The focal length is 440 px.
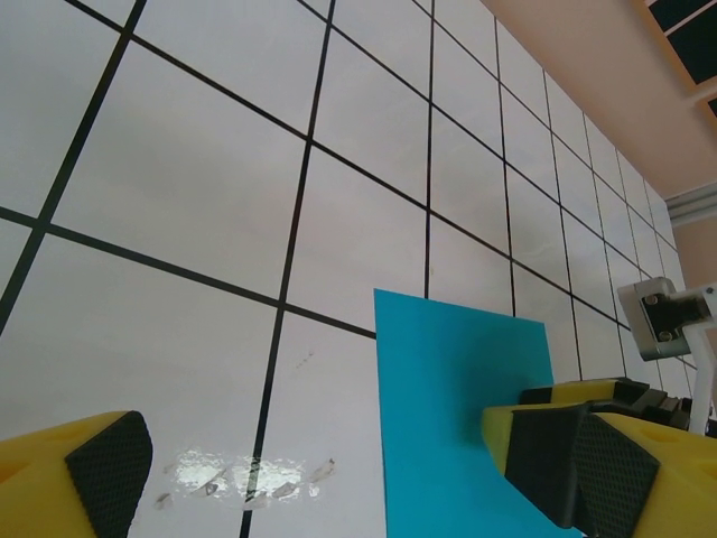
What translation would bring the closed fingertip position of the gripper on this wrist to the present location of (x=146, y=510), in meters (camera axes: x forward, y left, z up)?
(0.059, 0.075, -0.049)

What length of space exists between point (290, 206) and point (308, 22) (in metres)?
0.13

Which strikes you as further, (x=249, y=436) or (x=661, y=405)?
(x=661, y=405)

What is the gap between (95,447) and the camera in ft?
0.25

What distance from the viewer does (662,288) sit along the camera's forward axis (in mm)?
220

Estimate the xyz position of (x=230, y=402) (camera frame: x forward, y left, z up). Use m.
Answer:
(0.182, 0.052, -0.054)

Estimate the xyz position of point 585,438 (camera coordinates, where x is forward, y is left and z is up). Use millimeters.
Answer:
(89, -46, -34)

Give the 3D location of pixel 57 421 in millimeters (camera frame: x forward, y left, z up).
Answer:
(144, 98, -49)

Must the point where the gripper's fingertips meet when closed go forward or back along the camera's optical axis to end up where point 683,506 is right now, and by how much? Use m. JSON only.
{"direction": "back", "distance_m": 0.030}

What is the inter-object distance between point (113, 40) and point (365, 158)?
145 mm

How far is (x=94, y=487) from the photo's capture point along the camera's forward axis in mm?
76

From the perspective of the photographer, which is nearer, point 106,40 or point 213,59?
point 106,40

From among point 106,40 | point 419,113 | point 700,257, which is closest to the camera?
point 106,40

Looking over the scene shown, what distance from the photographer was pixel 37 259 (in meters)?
0.15

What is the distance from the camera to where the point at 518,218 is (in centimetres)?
38.9

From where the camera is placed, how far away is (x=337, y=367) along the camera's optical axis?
222mm

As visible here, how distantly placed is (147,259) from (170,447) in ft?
0.24

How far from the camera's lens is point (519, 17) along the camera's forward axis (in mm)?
497

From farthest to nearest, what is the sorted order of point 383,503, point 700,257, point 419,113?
1. point 700,257
2. point 419,113
3. point 383,503

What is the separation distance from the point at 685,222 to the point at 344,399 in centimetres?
82.1

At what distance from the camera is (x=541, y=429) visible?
0.721 ft

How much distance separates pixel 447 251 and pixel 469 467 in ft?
0.46

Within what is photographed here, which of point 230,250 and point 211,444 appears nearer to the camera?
point 211,444

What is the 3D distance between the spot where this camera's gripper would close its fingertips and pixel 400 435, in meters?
0.15

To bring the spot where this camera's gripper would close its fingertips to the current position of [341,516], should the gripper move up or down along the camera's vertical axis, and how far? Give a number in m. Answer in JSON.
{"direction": "down", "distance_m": 0.077}

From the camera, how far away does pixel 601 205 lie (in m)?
0.54

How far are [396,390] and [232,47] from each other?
0.20 metres
